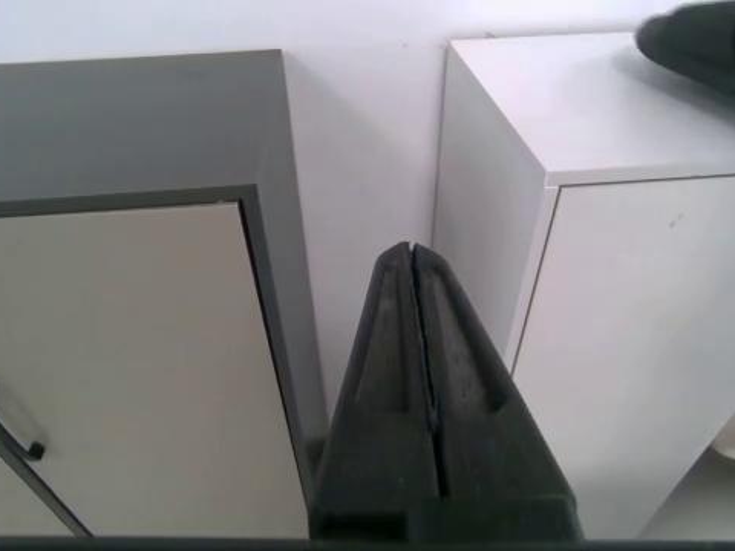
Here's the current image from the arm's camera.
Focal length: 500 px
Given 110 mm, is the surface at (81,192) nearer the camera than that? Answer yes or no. No
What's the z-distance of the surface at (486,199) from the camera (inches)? Roughly 15.5 in
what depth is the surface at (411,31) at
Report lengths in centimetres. Roughly 48.7 cm
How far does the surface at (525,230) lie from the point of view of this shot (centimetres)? Roughly 31.5 cm
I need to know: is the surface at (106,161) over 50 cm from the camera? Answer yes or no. No
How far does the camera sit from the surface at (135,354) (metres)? Roughly 0.355 m
